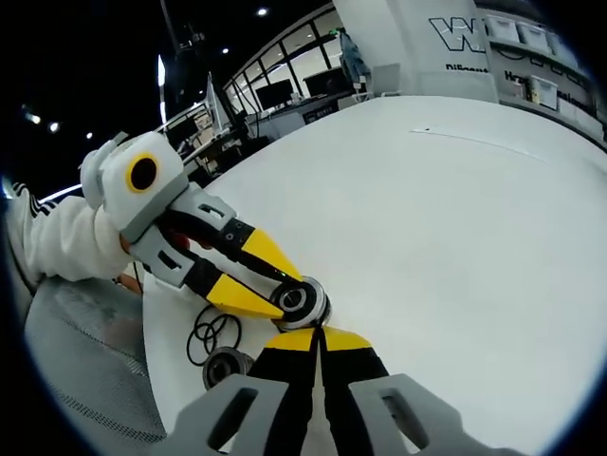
Distance of the wheel near [301, 302] relative to point [376, 302]?
Answer: 4.9 cm
Estimate the true distance between point [380, 255] and point [278, 309].
Answer: 8.8 cm
What's the z-distance of point [427, 105] from the camera?
Answer: 49.3 cm
Point [380, 255] or the wheel near [301, 302]: which one is nearer the camera?
Answer: the wheel near [301, 302]
Okay, point [376, 302] versus point [263, 142]: which one's closer to the camera?
Answer: point [376, 302]
Can you tell if point [459, 216] is closer to the camera than point [278, 309]? (Y/N)
Answer: N
